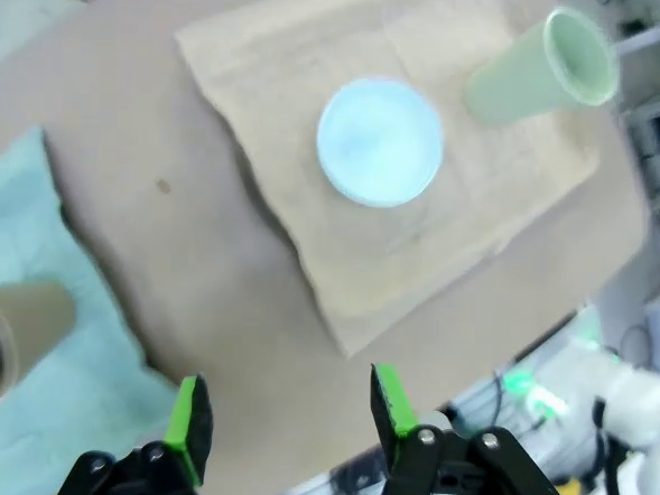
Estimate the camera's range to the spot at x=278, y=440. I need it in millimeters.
405
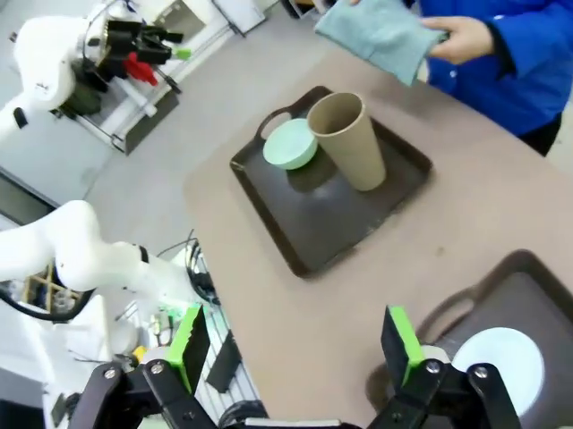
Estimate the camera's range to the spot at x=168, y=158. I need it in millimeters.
2765
